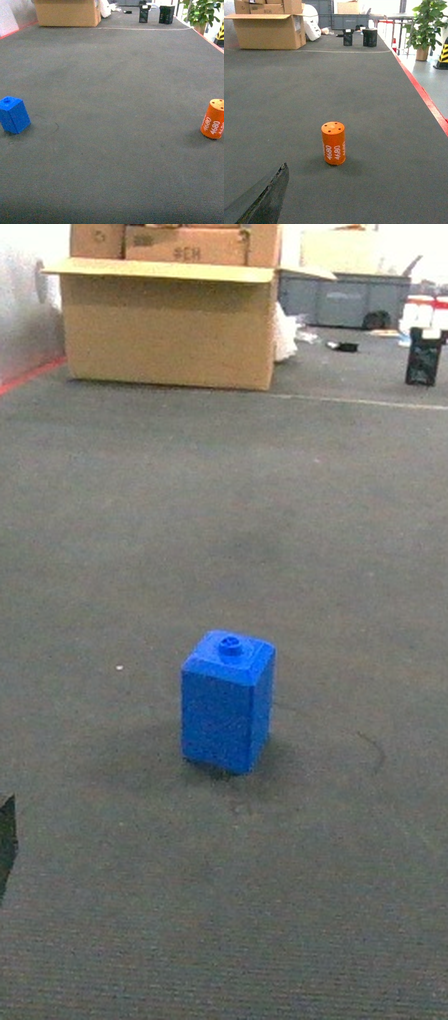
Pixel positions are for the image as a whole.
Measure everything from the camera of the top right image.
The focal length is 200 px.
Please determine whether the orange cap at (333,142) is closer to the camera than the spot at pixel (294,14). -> Yes
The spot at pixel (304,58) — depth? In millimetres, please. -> About 1269 millimetres
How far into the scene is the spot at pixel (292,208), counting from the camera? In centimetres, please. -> About 31.5 centimetres
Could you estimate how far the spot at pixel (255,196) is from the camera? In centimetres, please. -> About 7.6 centimetres
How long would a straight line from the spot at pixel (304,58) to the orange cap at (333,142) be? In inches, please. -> About 39.5 inches
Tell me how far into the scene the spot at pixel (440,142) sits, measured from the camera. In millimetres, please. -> About 446 millimetres
